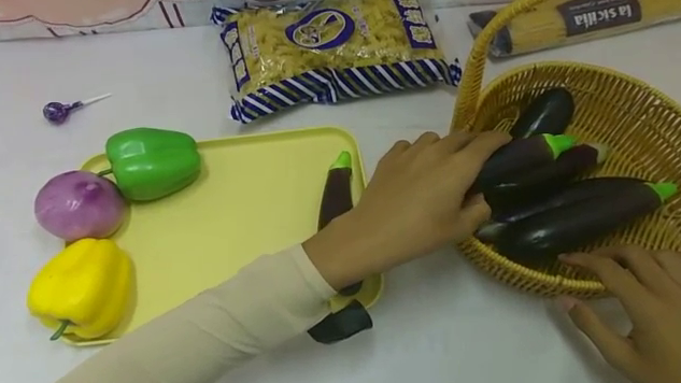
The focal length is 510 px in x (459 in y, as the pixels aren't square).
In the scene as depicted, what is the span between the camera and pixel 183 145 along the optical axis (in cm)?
51.8

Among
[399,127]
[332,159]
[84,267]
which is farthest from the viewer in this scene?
[399,127]

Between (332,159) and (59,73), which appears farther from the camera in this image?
(59,73)

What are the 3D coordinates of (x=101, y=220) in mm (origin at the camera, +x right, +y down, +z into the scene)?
(-228, 30, 489)

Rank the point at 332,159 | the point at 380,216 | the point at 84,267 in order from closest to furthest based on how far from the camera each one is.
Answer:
the point at 380,216, the point at 84,267, the point at 332,159

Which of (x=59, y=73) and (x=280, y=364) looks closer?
(x=280, y=364)

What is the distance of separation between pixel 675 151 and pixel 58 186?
583 mm

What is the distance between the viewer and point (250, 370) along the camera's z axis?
1.527 feet

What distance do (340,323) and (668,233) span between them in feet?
1.09

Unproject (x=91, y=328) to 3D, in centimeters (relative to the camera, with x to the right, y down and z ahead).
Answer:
(-21.1, 12.8, 44.2)

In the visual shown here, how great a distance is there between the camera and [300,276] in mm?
338

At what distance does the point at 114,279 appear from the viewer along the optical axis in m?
0.45

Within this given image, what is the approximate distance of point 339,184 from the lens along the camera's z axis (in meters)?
0.52

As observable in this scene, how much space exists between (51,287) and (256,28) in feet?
1.20

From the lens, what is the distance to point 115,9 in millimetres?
607

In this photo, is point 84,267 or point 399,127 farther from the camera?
point 399,127

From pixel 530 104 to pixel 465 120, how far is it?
0.12 m

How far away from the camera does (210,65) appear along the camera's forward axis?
0.64 meters

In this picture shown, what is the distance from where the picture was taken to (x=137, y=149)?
49.6 cm

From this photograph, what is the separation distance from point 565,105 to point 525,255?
0.17m

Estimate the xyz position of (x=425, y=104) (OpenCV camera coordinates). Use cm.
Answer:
(9.8, -11.0, 58.7)

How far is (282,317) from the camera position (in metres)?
0.34

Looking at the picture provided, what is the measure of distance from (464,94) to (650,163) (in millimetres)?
234
